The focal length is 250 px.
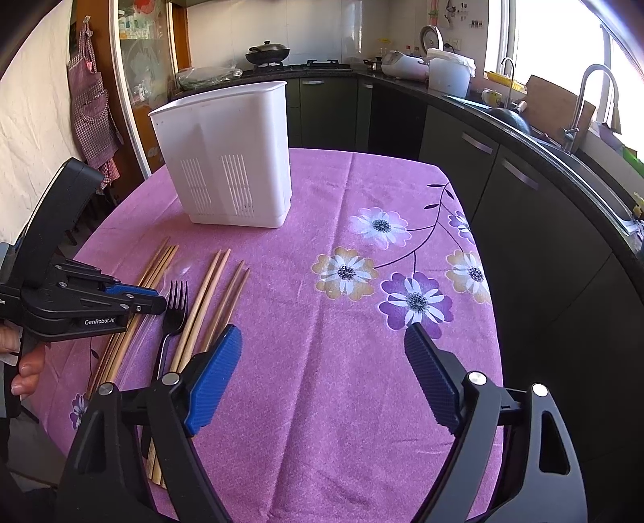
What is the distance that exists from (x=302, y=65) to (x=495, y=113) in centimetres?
155.9

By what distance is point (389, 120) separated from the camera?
3.519ft

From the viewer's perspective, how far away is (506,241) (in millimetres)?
521

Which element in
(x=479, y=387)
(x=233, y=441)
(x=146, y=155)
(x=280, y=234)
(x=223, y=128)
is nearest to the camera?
(x=479, y=387)

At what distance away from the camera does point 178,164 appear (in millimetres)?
220

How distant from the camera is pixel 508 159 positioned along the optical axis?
44.6 centimetres

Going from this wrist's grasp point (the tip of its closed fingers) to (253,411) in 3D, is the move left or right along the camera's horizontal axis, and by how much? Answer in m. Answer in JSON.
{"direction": "left", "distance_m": 0.048}

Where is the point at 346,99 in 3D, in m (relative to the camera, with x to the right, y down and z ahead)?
(0.184, -1.146, 1.424)

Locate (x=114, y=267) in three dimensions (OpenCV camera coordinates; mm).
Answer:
(-271, 2, 244)

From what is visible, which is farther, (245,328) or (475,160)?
(475,160)

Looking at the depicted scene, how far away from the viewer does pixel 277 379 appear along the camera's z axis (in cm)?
16.8

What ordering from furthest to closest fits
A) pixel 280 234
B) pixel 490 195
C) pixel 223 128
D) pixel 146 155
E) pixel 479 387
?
pixel 146 155 → pixel 490 195 → pixel 280 234 → pixel 223 128 → pixel 479 387

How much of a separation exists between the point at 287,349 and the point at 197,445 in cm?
10.8

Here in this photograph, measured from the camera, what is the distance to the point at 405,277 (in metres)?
0.230

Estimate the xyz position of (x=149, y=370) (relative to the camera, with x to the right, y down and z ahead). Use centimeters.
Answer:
(-14.8, 9.1, 16.4)

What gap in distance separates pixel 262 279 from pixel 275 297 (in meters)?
0.026

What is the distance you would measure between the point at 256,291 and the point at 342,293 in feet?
0.257

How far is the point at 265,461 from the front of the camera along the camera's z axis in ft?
0.413

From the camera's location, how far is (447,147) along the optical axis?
69.5cm

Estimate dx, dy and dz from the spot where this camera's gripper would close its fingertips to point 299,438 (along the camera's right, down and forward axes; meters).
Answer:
(-0.015, 0.081, 0.009)

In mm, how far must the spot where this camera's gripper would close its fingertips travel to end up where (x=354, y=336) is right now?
70

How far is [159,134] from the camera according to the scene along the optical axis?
0.628 feet

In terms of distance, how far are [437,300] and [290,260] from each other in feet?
0.487

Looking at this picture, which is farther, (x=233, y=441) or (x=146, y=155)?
(x=146, y=155)

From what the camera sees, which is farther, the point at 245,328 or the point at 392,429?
the point at 245,328

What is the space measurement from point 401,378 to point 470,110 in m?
0.783

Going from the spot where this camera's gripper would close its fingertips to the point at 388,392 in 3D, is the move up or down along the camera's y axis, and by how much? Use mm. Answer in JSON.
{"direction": "down", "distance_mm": 56}
